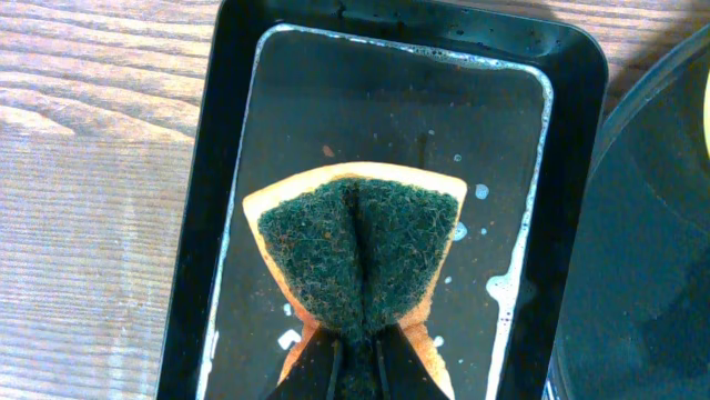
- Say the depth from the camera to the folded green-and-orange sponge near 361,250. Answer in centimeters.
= 8.7
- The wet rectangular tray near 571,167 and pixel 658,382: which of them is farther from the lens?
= pixel 658,382
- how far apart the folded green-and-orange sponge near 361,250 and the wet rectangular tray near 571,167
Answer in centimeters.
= 14.4
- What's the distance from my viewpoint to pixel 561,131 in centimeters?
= 19.2
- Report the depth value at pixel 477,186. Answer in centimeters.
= 20.6
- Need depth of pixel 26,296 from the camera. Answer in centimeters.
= 21.7
